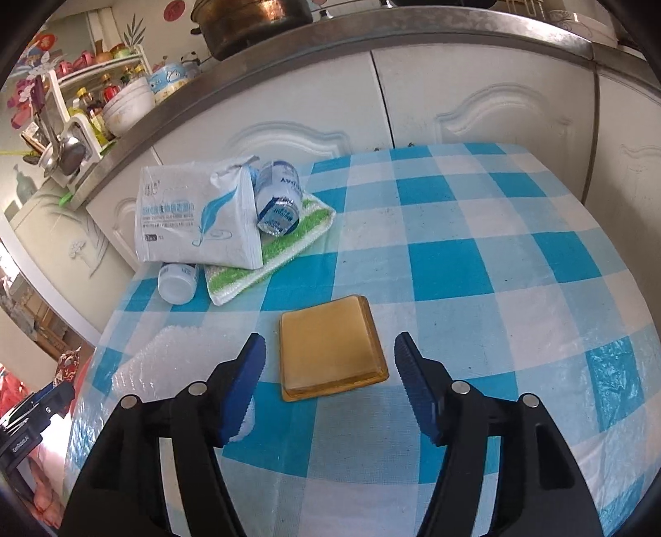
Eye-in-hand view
Could you estimate how far the white wipes packet at pixel (x=198, y=218) is from the camera? Roughly is fine. Say it as you would aloud.
=> eighteen centimetres
Please report the distance between the lens and the green-and-white cloth at pixel (x=288, y=244). Roughly is fine. Say it as you would aloud.
=> twenty centimetres
Need the camera-distance difference: the spot at pixel (x=479, y=272) minus the spot at pixel (x=250, y=367). Roughly is fine. Say it as you would aloud.
=> six centimetres
Checking: how far is the spot at pixel (x=161, y=301) from my camera right now? Roughly is fine. Say it as you would aloud.
=> twenty-four centimetres
Need depth of the spot at pixel (x=495, y=364) from the camera. Roughly is fine. Say it as you would aloud.
=> eleven centimetres
At what distance from the camera does the spot at pixel (x=223, y=450) appear? Roughly is fine. Say it as you would aloud.
=> twelve centimetres
